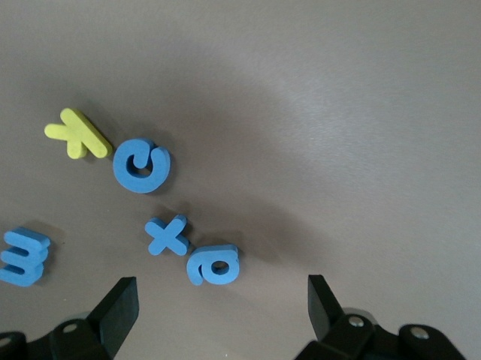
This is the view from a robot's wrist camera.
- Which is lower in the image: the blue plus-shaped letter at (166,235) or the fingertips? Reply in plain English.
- The fingertips are lower in the image.
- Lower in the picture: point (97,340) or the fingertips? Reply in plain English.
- Point (97,340) is lower in the picture.
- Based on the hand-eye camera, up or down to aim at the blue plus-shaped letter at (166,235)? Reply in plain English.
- Up, toward the blue plus-shaped letter at (166,235).
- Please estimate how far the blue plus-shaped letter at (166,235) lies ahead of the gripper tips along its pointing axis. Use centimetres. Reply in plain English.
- Estimated 1.6 cm.
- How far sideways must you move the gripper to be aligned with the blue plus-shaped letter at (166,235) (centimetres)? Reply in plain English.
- It's 3.5 cm left.
